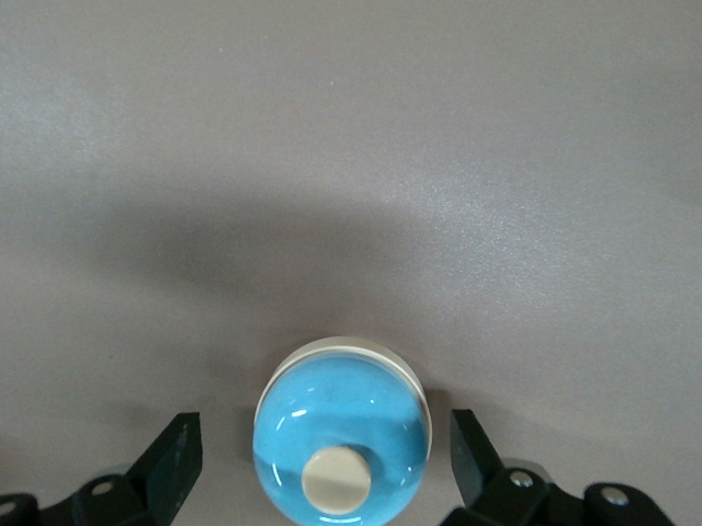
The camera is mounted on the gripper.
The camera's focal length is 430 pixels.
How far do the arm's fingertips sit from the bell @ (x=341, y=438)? approx 4.0 cm
